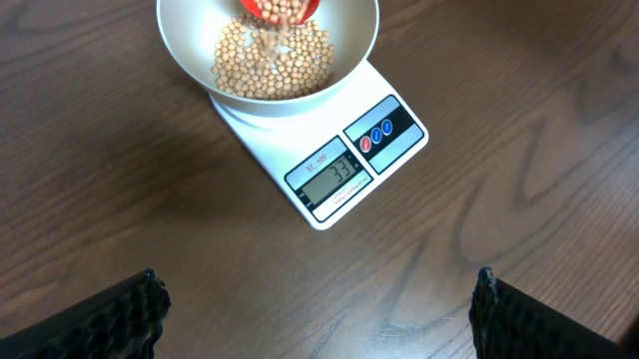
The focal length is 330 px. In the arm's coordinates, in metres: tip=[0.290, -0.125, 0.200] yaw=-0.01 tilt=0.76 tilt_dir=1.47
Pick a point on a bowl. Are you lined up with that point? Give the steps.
Bowl: at (194, 20)
Spot straight below the gripper: (299, 283)
Error right in the picture ≈ -0.097 m
Error up in the picture ≈ 0.212 m
Picture right, in the arm's axes = (cos(yaw), sin(yaw)) = (cos(-0.01), sin(-0.01)) = (1.000, -0.010)
Picture up, in the arm's axes = (-sin(yaw), cos(yaw)) = (0.010, 1.000)
Move = error right · picture right + error up · picture up = -0.097 · (1.000, -0.010) + 0.212 · (0.010, 1.000) = (-0.095, 0.213) m
New position = tip + move = (0.290, -0.125) + (-0.095, 0.213) = (0.195, 0.088) m
Distance to move = √((-0.095)² + 0.213²) = 0.233 m
Lined up (within 0.02 m)? 0.233 ≥ 0.02, so no
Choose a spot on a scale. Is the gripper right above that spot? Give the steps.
Scale: at (329, 150)
Spot straight below the gripper: (299, 283)
Error right in the picture ≈ 0.025 m
Error up in the picture ≈ 0.120 m
Picture right, in the arm's axes = (cos(yaw), sin(yaw)) = (cos(-0.01), sin(-0.01)) = (1.000, -0.010)
Picture up, in the arm's axes = (-sin(yaw), cos(yaw)) = (0.010, 1.000)
Move = error right · picture right + error up · picture up = 0.025 · (1.000, -0.010) + 0.120 · (0.010, 1.000) = (0.026, 0.120) m
New position = tip + move = (0.290, -0.125) + (0.026, 0.120) = (0.316, -0.005) m
Distance to move = √(0.026² + 0.120²) = 0.123 m
Lined up (within 0.02 m)? 0.123 ≥ 0.02, so no
